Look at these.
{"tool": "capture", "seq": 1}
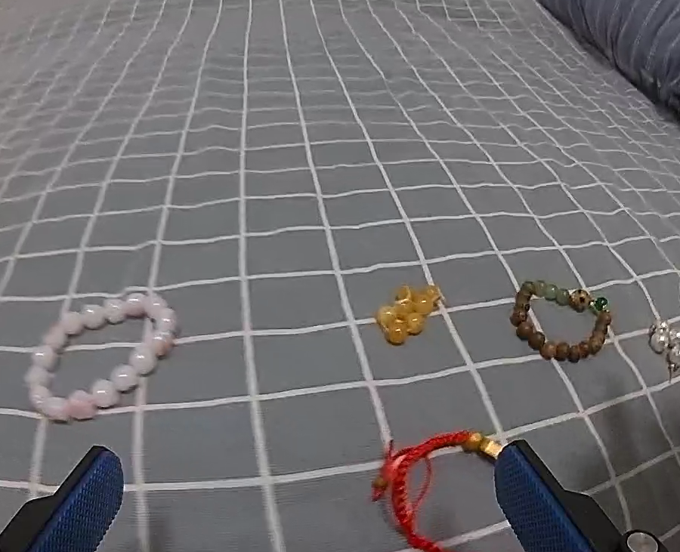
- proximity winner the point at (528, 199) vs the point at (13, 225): The point at (13, 225).
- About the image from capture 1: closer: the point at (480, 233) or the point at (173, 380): The point at (173, 380).
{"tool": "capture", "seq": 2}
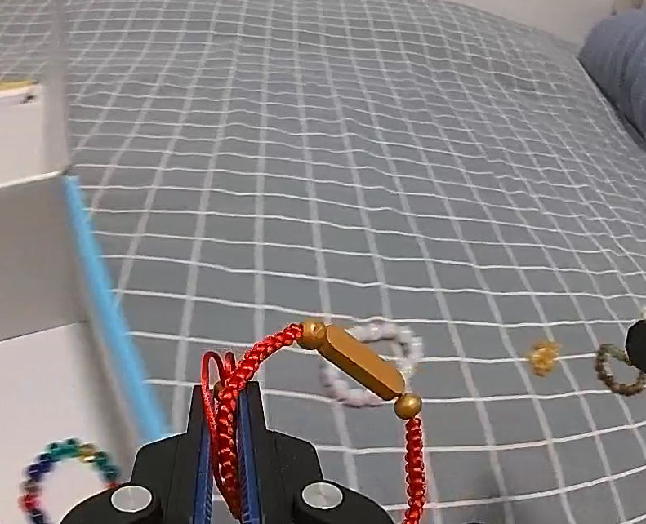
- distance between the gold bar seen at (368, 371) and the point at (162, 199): 35.1 cm.
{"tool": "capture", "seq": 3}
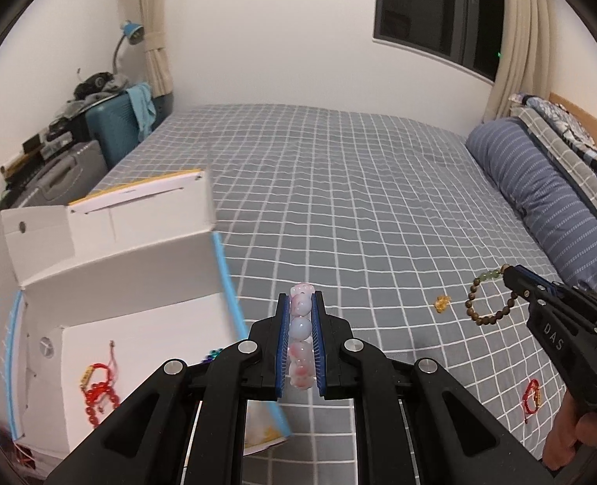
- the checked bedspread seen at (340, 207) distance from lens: 52.4 cm.
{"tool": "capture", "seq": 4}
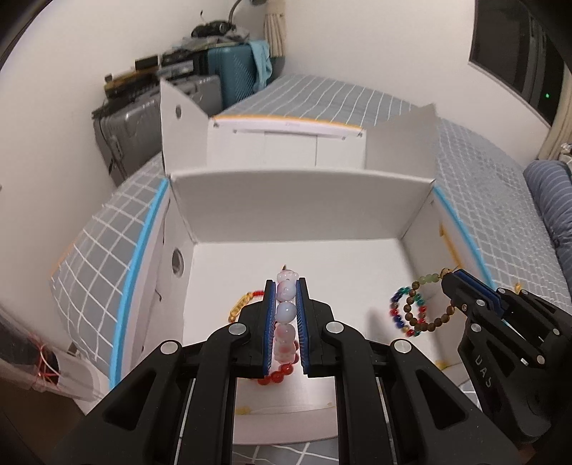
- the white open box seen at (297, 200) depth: 25.1 cm.
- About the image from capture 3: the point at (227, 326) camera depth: 29.8 cm.
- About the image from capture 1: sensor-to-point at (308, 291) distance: 23.3 cm.
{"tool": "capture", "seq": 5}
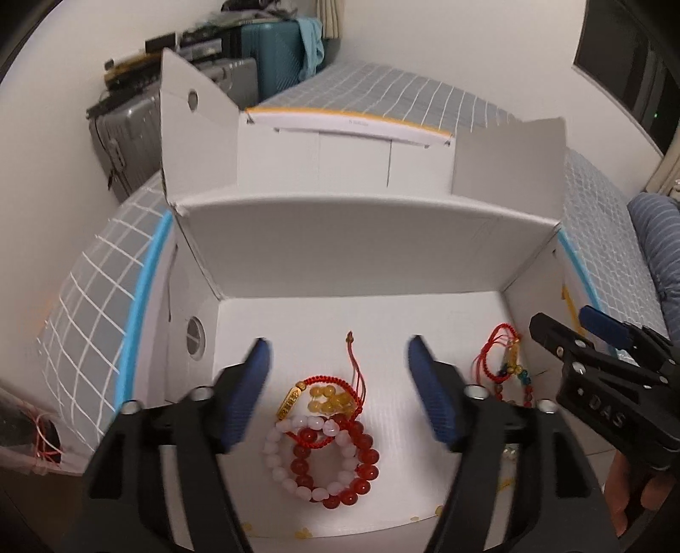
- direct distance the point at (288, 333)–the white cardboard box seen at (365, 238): 10.7 cm.
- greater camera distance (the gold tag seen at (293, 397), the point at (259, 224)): The gold tag seen at (293, 397).
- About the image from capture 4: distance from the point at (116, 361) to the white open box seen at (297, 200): 23.4 cm.
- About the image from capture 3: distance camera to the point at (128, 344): 25.3 cm.
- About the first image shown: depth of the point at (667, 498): 16.0 cm.
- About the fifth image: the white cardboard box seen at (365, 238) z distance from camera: 18.5 cm.
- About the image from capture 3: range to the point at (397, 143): 82.6 cm.
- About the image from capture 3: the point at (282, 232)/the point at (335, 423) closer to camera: The point at (335, 423).
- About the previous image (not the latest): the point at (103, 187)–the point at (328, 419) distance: 90.3 cm.
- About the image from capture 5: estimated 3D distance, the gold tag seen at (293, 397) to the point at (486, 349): 19.1 cm.
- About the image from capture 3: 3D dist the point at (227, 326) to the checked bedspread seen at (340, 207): 35.1 cm.
